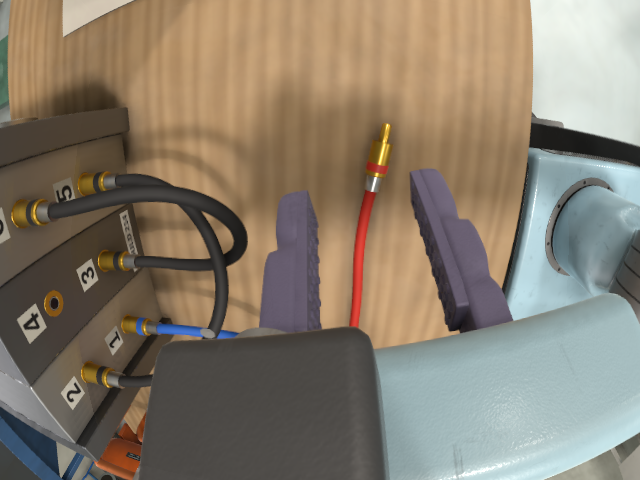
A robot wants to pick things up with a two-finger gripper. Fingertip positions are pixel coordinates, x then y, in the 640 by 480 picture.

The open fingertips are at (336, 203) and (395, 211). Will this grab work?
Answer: Yes

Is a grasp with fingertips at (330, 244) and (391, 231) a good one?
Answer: Yes

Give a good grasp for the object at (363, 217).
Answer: [[343, 234], [377, 238]]

